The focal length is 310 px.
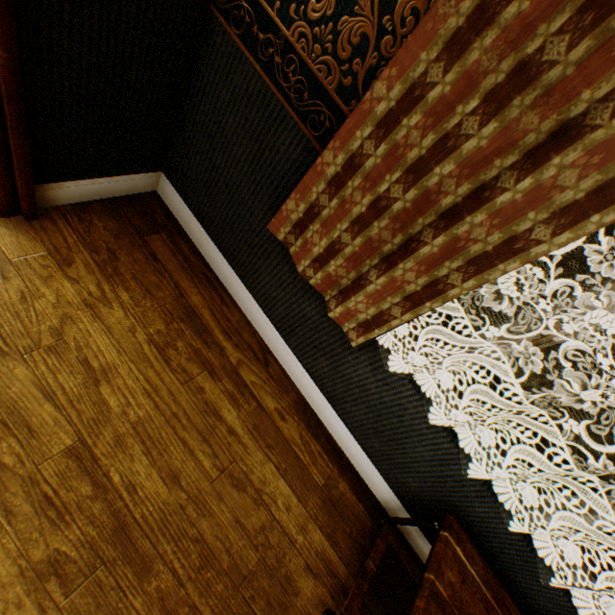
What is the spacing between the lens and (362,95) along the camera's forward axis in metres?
1.09

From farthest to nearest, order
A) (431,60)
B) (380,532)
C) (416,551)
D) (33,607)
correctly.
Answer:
(416,551)
(380,532)
(33,607)
(431,60)

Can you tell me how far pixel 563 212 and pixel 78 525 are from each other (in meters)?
1.96

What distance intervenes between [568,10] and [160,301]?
190cm

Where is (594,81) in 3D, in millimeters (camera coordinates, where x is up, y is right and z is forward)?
(516, 654, 701)

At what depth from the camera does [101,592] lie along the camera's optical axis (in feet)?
3.82

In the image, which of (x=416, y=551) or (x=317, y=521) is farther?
(x=416, y=551)

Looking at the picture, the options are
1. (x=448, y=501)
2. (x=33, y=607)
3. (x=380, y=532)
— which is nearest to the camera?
(x=33, y=607)

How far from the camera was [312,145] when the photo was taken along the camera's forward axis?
128 cm

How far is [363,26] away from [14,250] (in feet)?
5.85

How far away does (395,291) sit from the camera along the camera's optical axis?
3.98ft

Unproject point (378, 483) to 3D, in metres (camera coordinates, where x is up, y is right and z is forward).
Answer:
(-1.12, 0.45, 1.95)

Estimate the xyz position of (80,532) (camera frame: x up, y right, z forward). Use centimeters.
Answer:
(-88, -89, 120)

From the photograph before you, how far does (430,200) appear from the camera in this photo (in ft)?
3.34

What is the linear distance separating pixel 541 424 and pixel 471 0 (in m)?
5.74

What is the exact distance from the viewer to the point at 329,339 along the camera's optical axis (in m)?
1.69

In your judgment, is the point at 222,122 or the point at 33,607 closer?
the point at 33,607

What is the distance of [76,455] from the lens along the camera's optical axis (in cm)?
129

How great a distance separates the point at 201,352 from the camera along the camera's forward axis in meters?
1.78

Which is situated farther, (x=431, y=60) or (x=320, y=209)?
(x=320, y=209)

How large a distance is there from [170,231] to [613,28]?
6.76ft

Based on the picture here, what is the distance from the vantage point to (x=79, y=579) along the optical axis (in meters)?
1.15

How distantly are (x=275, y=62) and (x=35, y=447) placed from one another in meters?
1.82
